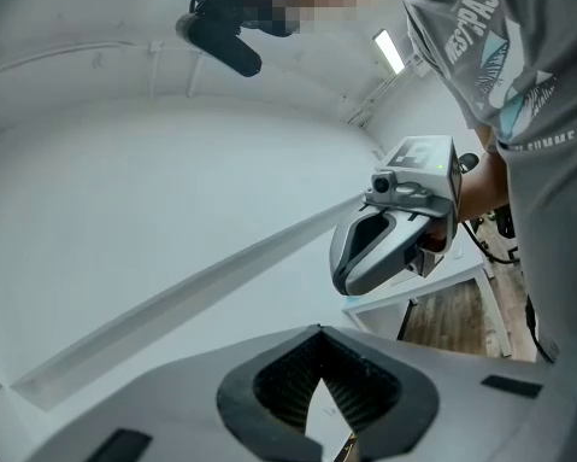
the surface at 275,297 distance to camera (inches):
42.0
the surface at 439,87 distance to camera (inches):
77.8
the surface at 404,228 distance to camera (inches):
5.6
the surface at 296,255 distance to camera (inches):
49.9
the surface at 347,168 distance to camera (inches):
77.6
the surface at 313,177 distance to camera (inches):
61.6
